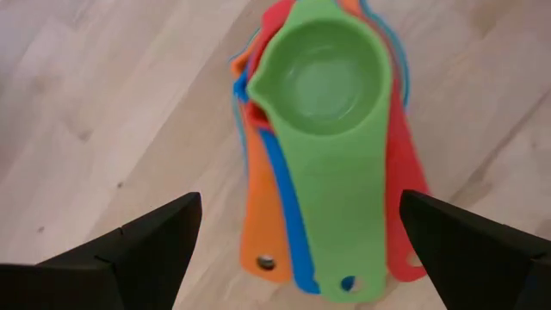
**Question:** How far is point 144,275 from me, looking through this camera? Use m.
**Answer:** 0.069 m

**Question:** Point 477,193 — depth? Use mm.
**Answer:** 169 mm

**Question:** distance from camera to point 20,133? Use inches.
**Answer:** 9.3 in

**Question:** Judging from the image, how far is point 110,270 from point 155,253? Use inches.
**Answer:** 0.7 in

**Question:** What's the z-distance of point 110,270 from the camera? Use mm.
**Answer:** 57 mm

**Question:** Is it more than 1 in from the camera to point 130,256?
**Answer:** yes

